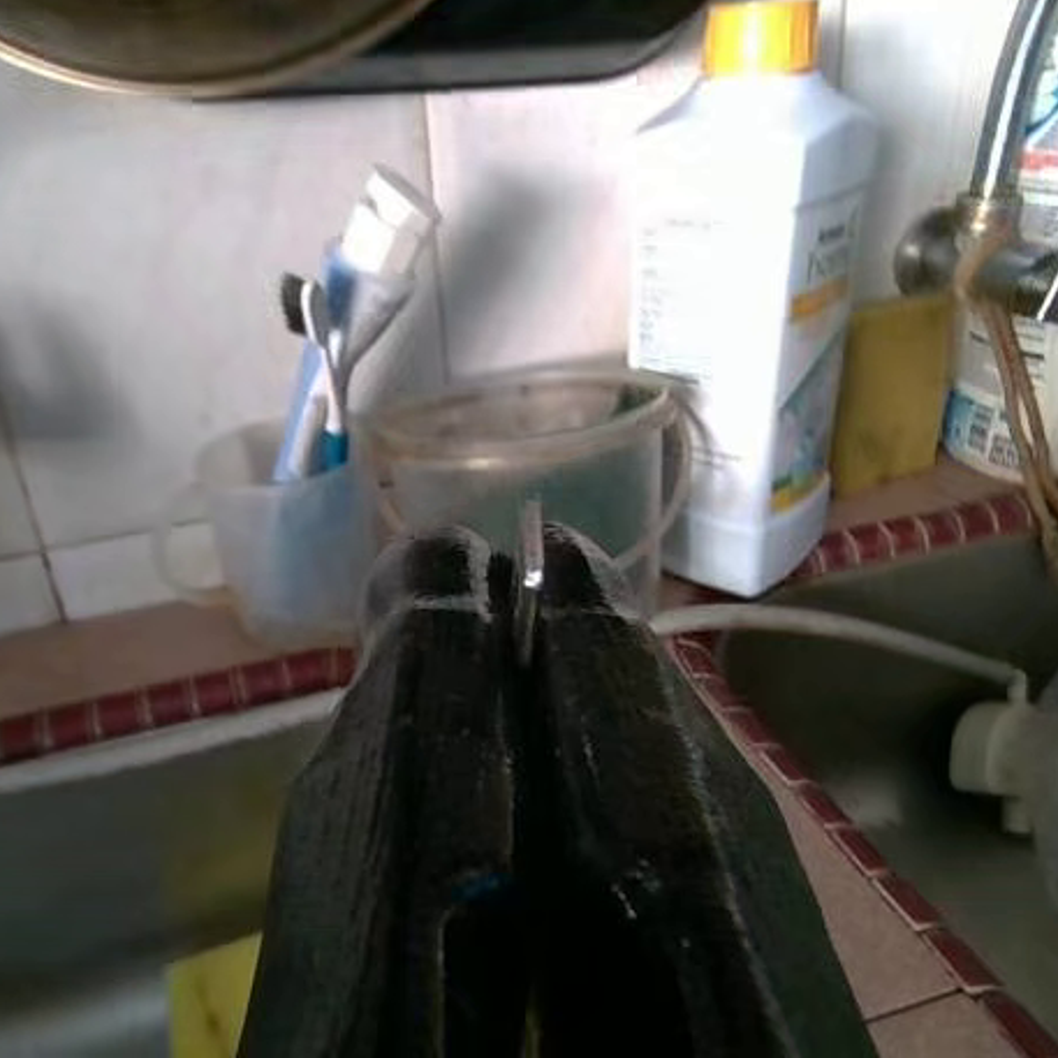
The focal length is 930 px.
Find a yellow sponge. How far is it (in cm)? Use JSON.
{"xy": [894, 380], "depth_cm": 46.3}
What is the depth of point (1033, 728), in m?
0.44
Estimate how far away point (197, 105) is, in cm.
35.9
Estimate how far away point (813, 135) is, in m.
0.33
